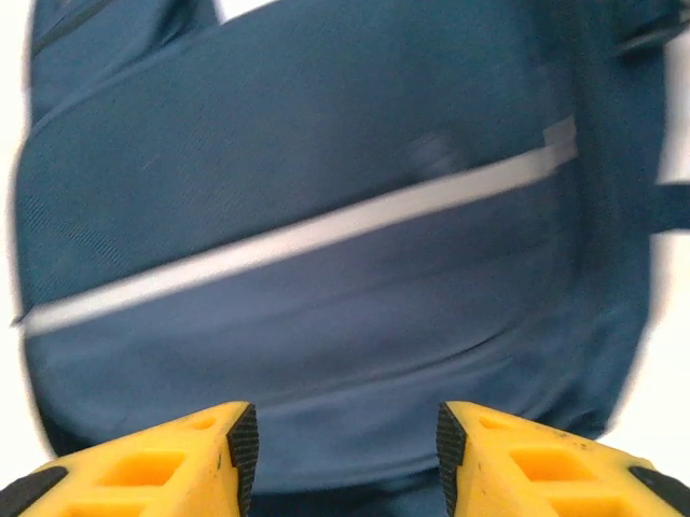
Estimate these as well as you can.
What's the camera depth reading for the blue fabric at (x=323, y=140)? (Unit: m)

around 0.184 metres

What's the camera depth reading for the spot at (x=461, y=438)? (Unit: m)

around 0.076 metres

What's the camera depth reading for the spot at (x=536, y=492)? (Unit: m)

around 0.057 metres

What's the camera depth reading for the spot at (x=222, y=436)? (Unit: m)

around 0.073 metres

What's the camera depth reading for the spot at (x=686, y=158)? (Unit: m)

around 0.199 metres

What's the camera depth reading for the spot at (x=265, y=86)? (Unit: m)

around 0.192 metres

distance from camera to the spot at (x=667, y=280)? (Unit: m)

around 0.200 metres

